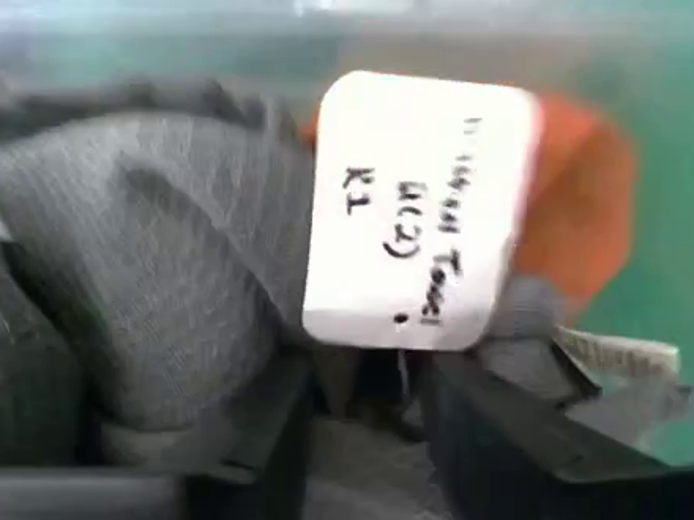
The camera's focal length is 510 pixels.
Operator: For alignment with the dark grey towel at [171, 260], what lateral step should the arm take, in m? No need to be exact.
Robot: left 0.04 meters
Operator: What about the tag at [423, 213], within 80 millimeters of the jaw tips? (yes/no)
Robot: yes
